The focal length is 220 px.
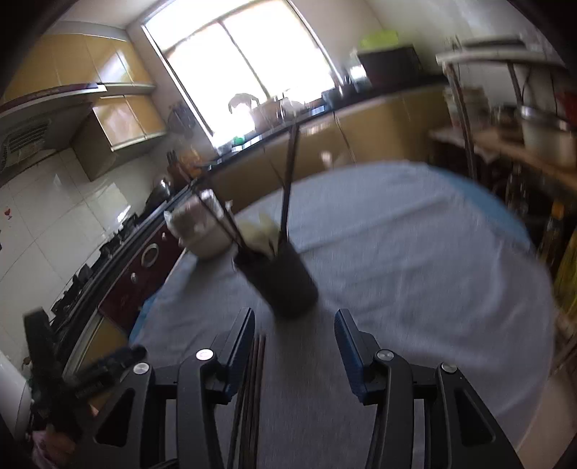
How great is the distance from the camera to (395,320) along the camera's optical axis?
0.221m

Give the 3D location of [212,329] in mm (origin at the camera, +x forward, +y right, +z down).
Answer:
(357, -141, 132)

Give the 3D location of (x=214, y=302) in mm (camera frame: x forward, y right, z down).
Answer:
(416, -154, 96)

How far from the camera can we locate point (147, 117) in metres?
1.176

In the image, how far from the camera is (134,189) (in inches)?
51.52

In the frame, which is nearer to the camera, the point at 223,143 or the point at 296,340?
the point at 296,340

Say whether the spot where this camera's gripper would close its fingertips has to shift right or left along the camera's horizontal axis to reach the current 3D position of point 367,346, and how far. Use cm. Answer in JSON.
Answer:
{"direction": "right", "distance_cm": 3.0}

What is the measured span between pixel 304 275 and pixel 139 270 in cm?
63.0

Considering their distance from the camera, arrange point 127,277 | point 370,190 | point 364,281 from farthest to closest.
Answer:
point 127,277
point 370,190
point 364,281

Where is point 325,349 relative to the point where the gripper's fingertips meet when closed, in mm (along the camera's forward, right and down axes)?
(109, 37, 73)

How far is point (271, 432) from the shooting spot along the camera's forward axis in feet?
0.589

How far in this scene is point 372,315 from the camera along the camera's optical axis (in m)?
0.241

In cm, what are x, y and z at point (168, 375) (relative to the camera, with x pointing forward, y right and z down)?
(6.6, -4.8, 4.7)

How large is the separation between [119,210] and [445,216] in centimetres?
165.9

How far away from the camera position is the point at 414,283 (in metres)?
0.243

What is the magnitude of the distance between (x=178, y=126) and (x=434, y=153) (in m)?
1.899

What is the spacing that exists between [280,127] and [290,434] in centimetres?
139.5

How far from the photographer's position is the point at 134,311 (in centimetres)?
54.4

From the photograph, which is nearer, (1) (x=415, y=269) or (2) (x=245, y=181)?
(1) (x=415, y=269)

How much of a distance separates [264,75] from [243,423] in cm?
195.9

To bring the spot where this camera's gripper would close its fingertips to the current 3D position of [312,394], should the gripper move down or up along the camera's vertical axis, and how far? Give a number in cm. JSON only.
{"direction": "down", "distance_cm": 11.1}

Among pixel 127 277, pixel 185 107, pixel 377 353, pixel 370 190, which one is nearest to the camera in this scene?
pixel 377 353

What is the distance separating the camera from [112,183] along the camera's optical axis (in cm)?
111.2

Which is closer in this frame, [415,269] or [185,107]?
[415,269]

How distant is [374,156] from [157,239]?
3.844ft

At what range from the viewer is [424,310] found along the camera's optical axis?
0.210 m

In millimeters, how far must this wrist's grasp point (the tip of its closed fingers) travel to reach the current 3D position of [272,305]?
166
